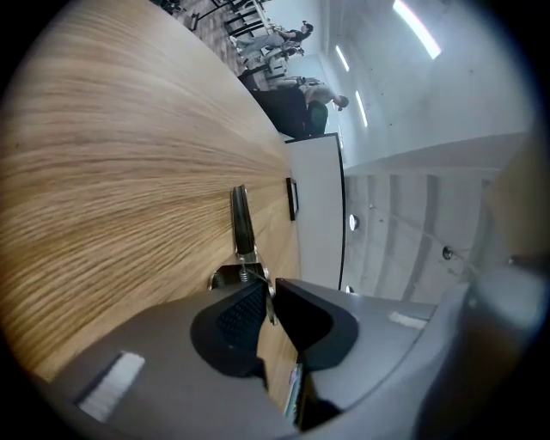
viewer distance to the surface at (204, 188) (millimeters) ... 90
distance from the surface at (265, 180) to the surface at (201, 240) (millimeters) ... 175
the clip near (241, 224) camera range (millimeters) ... 132
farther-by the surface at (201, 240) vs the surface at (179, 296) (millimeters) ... 24
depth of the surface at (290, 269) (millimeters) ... 425
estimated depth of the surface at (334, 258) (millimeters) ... 672
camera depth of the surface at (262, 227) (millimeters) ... 202
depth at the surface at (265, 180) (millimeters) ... 233
